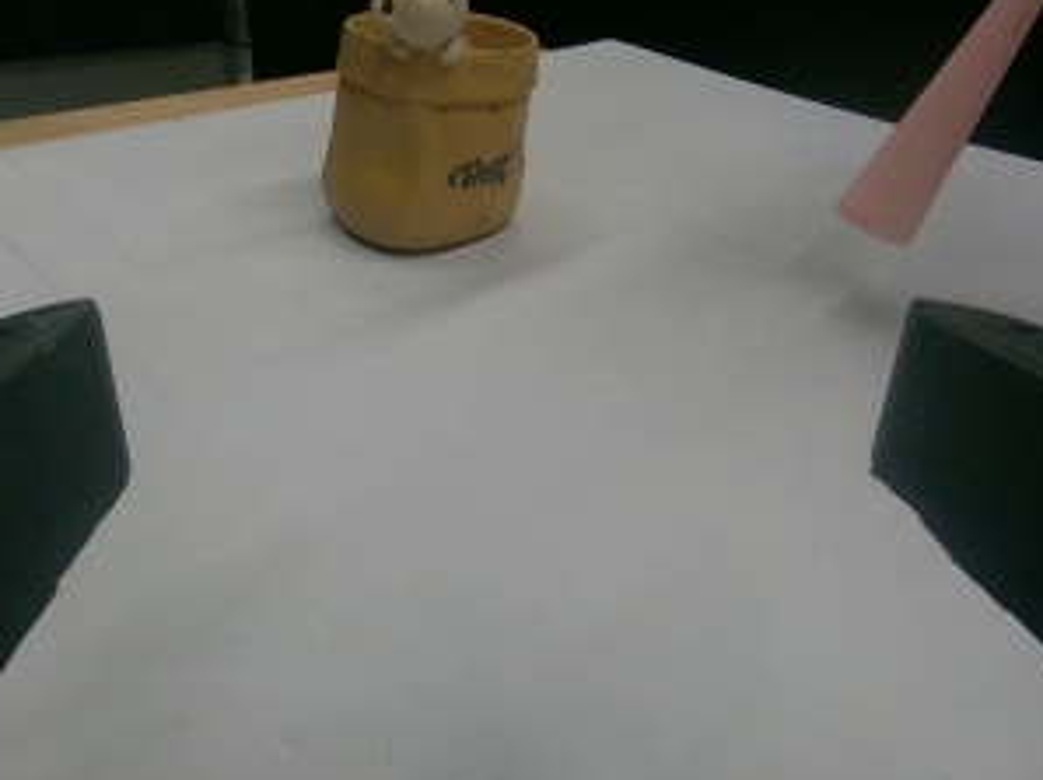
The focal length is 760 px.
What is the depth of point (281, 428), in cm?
21.3
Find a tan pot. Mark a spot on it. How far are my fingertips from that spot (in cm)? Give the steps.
Where the fingertips would meet: pixel (497, 343), depth: about 10.8 cm
Tan pot: pixel (421, 169), depth: about 28.3 cm
Ahead = object depth - fingertip depth = 28.3 - 10.8 = 17.5 cm
Right of the fingertips: about -2.0 cm
Down from the fingertips: about -7.2 cm
Total distance = sqrt(ahead^2 + right^2 + down^2) = sqrt(17.5^2 + (-2.0)^2 + (-7.2)^2) = 19.0 cm
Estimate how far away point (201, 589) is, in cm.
16.7
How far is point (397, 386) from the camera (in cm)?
23.5
